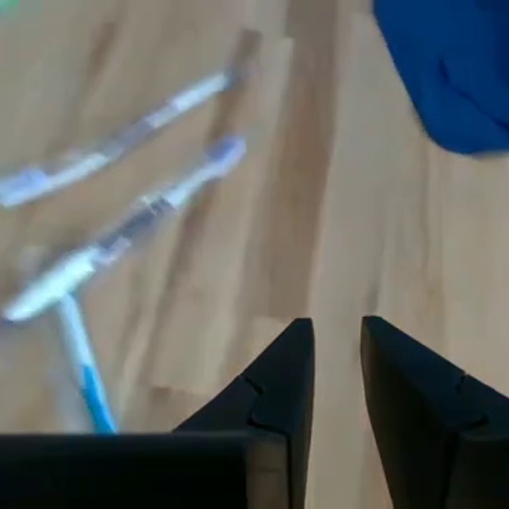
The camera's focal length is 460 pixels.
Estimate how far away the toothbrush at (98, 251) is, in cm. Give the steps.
Physical span ≈ 18.4 cm
Edge pixels: (7, 323), (242, 139)
Apparent span = sqrt((242 - 7)^2 + (323 - 139)^2) = 298 px
Distance from the camera = focal length * physical span / apparent span = 460 * 18.4 / 298 = 28.4 cm
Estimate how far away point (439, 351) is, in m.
0.280
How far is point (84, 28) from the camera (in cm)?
34.5
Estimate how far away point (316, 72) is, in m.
0.356
